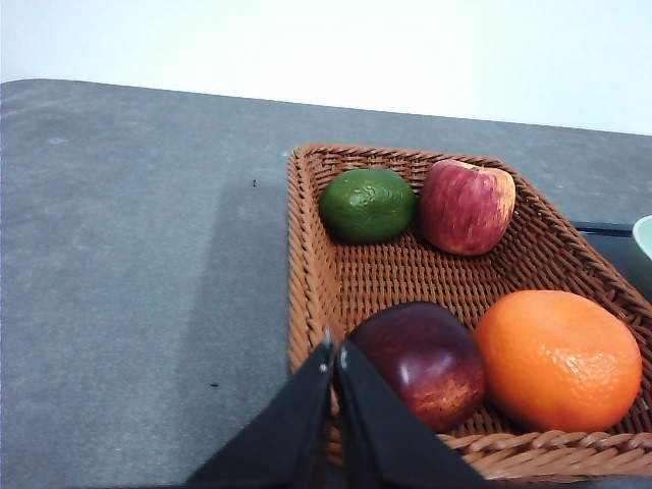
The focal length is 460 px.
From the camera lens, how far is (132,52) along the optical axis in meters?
0.66

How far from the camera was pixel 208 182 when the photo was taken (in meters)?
0.46

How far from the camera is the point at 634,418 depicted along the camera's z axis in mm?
235

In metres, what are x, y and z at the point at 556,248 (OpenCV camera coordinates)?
(0.150, 0.003, 0.320)

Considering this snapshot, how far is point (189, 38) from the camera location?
2.142ft

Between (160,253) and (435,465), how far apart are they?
31.7 cm

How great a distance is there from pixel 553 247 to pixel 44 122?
0.54 m

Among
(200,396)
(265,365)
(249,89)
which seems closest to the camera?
(200,396)

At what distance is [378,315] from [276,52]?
22.02 inches

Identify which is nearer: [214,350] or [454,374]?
[454,374]

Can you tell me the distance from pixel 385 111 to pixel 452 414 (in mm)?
609

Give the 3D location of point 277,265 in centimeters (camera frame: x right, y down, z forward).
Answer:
(-4.7, 1.7, 35.3)

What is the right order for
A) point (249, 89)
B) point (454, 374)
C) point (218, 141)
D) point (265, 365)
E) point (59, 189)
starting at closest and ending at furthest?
1. point (454, 374)
2. point (265, 365)
3. point (59, 189)
4. point (218, 141)
5. point (249, 89)

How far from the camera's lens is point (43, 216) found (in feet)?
1.22

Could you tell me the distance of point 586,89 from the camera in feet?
2.42

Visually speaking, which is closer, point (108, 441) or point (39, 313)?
point (108, 441)

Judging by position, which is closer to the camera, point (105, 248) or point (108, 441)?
point (108, 441)

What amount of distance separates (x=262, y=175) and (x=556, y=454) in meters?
0.38

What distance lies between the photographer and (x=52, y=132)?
50.9 cm

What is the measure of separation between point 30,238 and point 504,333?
33.5 centimetres

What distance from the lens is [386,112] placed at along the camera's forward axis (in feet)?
2.40

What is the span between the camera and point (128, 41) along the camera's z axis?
0.65m

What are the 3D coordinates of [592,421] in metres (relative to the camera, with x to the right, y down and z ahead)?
(0.111, 0.078, 0.204)
